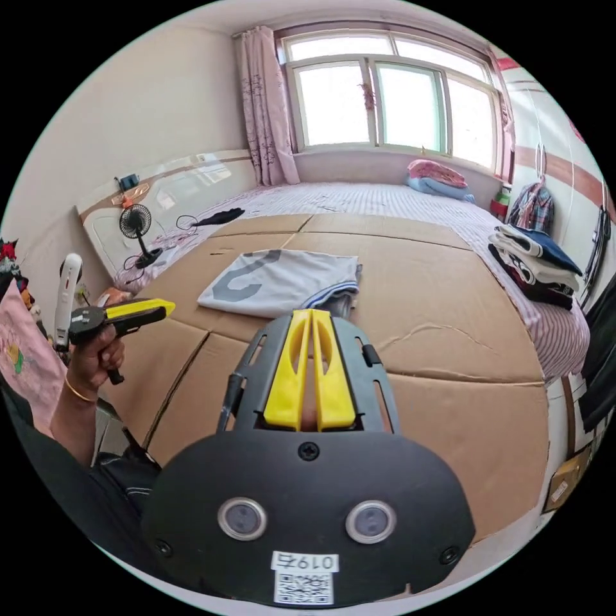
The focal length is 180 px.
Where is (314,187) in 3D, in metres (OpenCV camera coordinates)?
(0.065, -1.466, 1.820)

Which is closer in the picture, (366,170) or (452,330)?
(452,330)

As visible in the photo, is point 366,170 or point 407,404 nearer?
point 407,404

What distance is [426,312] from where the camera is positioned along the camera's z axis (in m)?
0.335

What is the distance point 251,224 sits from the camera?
926 millimetres

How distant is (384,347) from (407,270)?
0.900ft

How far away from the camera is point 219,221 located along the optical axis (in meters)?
1.154

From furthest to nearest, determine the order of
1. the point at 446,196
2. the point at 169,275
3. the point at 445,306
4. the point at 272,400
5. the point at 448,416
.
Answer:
1. the point at 446,196
2. the point at 169,275
3. the point at 445,306
4. the point at 448,416
5. the point at 272,400

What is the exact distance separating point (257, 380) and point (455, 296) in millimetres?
481

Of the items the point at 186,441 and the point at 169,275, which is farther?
the point at 169,275

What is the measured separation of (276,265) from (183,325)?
0.290 m

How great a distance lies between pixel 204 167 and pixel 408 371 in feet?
7.708

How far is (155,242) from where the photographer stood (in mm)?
1001

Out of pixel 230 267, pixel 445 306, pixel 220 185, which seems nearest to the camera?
pixel 445 306

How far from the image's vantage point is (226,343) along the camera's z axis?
0.338m

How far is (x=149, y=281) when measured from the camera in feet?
2.168

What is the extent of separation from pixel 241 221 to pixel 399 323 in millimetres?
1109

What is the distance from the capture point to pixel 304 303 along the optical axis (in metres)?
0.337

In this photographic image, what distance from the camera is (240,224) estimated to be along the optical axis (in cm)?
95.2

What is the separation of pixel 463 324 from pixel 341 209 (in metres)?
1.034

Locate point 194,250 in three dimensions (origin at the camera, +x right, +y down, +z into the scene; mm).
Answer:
(-582, -320, 783)

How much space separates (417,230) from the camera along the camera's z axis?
653 millimetres

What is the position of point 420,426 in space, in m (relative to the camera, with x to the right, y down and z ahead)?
(0.156, 0.157, 0.193)
